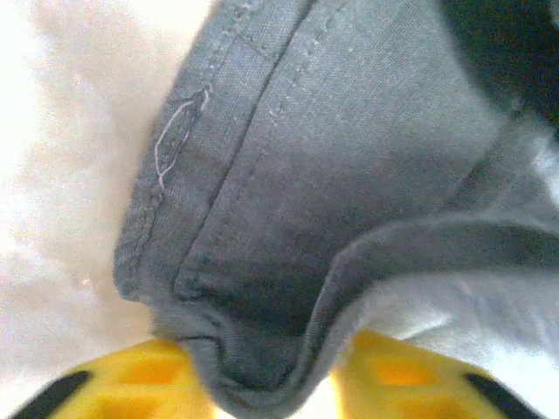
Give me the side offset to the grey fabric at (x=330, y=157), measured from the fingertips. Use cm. 1.3 cm right
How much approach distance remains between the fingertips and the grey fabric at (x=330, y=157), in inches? Approximately 0.4 in
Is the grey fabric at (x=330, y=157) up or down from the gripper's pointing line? Up
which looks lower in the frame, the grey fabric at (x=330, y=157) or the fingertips The fingertips
